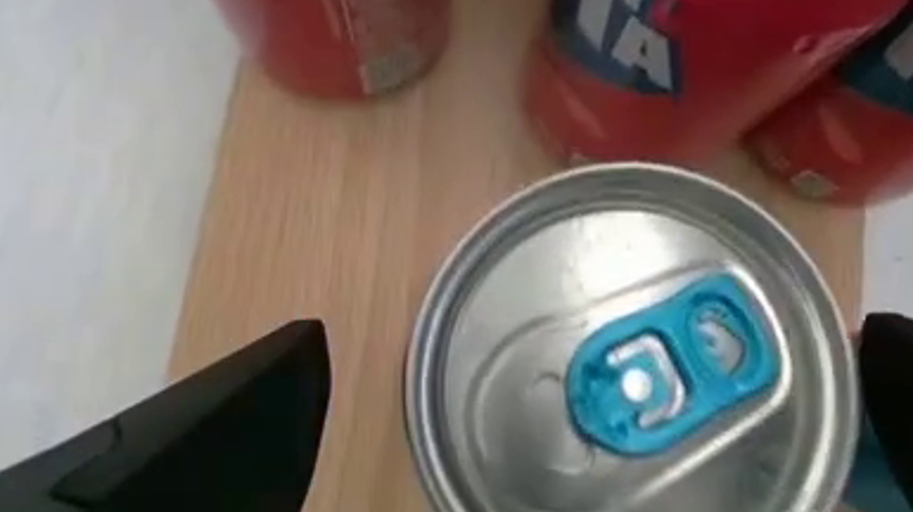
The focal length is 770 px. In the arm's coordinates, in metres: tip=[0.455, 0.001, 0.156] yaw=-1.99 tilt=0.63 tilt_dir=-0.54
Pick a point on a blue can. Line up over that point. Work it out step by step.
Blue can: pixel (631, 389)
Where the gripper would land: (591, 366)
Offset right in the picture ~ 0.003 m
Offset up in the picture ~ -0.004 m
Picture right, in the arm's axes = (cos(yaw), sin(yaw)) = (cos(-1.99), sin(-1.99)) = (-0.407, -0.913)
Picture up, in the arm's axes = (-sin(yaw), cos(yaw)) = (0.913, -0.407)
Move = offset right * picture right + offset up * picture up = 0.003 * (-0.407, -0.913) + (-0.004) * (0.913, -0.407) = (-0.005, -0.001) m
Target = tip + move = (0.455, 0.001) + (-0.005, -0.001) = (0.450, 0.000) m
Length of the move = sqrt((-0.005)**2 + (-0.001)**2) = 0.005 m
Already lined up (within 0.02 m)? 0.005 < 0.02, so yes
